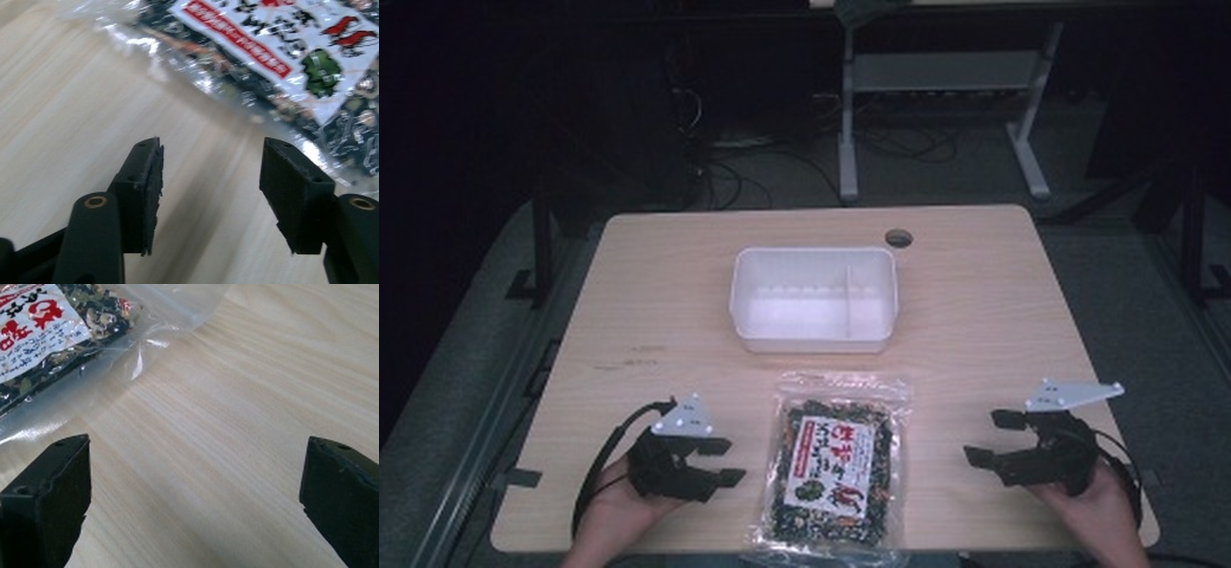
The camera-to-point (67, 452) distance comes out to 8.2 cm.
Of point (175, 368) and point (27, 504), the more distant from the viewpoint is point (175, 368).
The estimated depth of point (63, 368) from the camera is 18.0 cm.
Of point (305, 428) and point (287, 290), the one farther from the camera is point (287, 290).
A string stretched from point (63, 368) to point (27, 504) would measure 13.7 cm.
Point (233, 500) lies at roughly 14.1 cm from the camera.
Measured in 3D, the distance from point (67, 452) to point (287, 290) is 18.8 cm.
